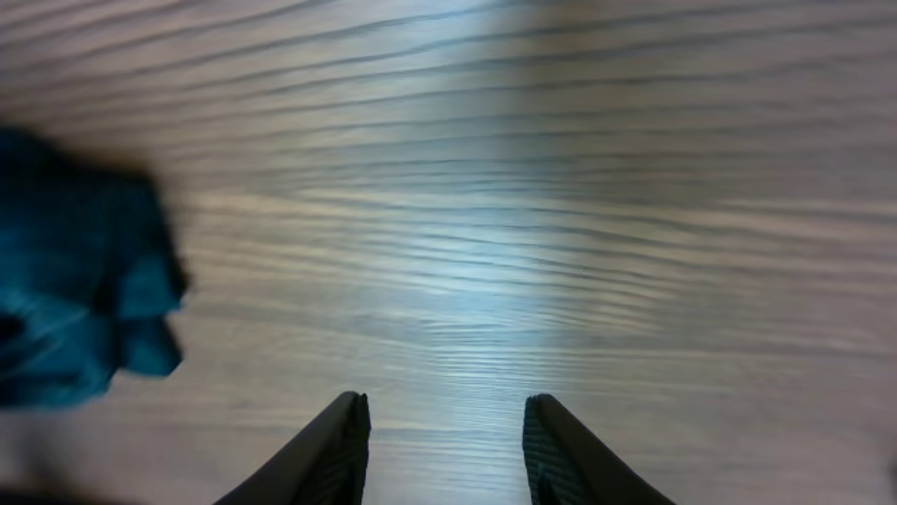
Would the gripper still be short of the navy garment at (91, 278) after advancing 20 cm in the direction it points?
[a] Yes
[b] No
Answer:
b
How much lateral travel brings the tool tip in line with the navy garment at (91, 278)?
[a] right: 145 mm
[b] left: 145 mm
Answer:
b
